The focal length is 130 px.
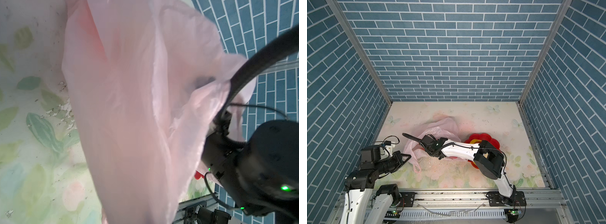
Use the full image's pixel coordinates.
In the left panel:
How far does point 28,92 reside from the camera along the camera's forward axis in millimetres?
183

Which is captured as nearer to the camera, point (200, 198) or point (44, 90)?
point (44, 90)

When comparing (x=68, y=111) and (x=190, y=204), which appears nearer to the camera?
(x=68, y=111)

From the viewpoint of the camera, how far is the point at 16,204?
166mm

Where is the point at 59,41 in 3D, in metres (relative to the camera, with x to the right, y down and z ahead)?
(-0.137, -0.101, 0.213)

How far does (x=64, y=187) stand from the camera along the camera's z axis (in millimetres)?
202

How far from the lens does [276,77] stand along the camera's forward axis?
744 millimetres

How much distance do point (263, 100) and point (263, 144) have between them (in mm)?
894

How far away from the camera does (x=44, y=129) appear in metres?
0.192

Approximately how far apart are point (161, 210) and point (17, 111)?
8.40 inches

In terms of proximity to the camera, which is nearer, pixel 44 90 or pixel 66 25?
pixel 44 90

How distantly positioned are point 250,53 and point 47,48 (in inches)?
36.06

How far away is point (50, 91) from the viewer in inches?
7.88

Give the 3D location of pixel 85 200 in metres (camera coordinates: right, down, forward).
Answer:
(-0.113, 0.147, 0.222)

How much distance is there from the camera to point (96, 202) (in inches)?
9.21

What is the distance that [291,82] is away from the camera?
68.8 centimetres

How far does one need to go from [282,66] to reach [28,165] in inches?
44.39
